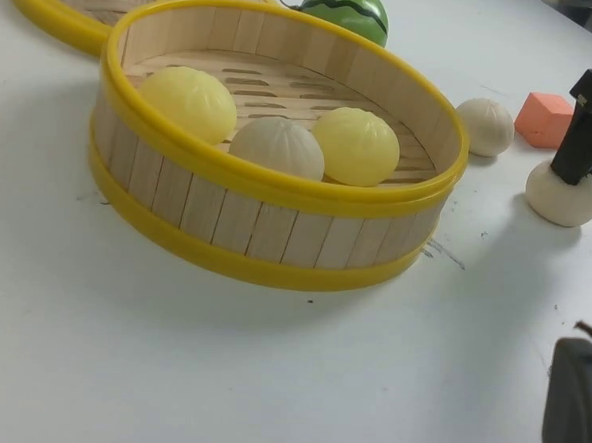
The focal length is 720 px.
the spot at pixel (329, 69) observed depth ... 53.2 centimetres
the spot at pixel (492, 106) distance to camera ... 55.8 centimetres
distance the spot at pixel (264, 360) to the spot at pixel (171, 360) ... 4.3 centimetres
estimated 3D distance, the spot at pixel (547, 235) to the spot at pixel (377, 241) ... 18.2 centimetres
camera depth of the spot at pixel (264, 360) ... 33.8 centimetres
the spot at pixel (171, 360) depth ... 32.4 centimetres
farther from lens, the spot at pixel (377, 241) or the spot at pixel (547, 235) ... The spot at pixel (547, 235)
